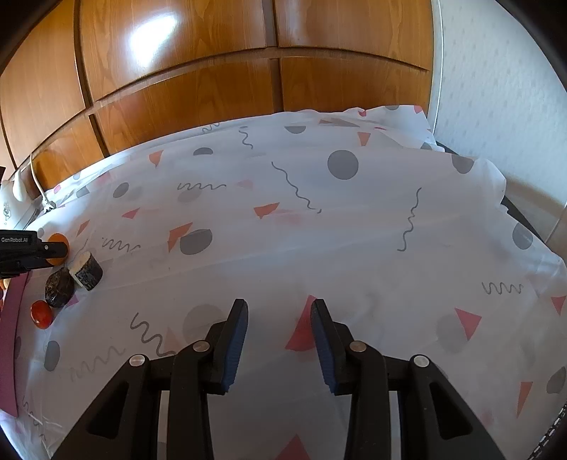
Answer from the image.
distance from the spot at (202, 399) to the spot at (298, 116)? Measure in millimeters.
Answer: 429 mm
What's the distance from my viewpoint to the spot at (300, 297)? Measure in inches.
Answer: 5.3 in
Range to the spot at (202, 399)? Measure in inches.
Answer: 2.0 in
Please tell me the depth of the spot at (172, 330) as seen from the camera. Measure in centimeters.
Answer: 12.3 cm
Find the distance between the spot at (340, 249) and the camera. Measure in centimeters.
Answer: 15.9 cm
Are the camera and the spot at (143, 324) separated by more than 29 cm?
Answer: no
